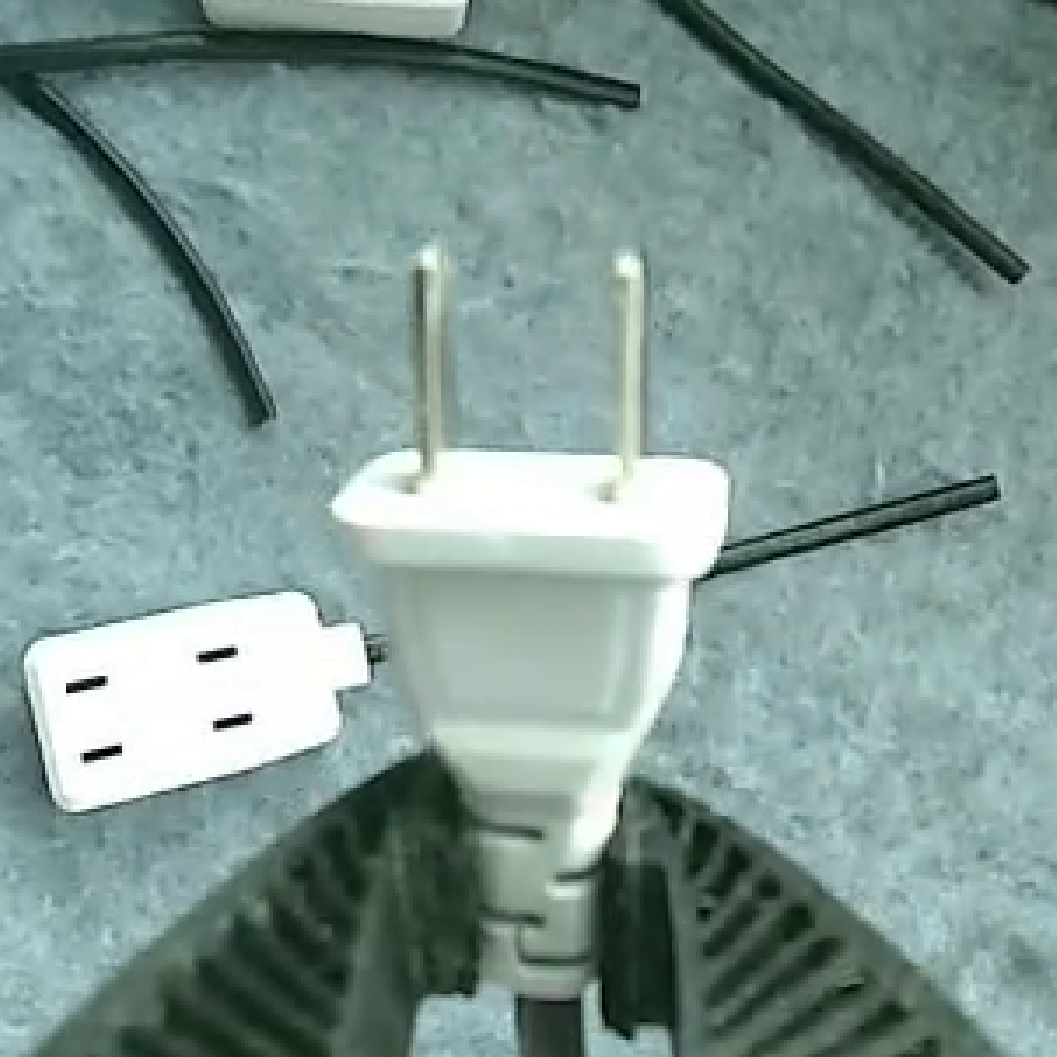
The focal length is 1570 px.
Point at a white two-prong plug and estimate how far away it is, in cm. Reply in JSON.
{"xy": [540, 575], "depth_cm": 9.6}
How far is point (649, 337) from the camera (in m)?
0.313
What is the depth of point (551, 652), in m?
0.099
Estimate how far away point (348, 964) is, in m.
0.095
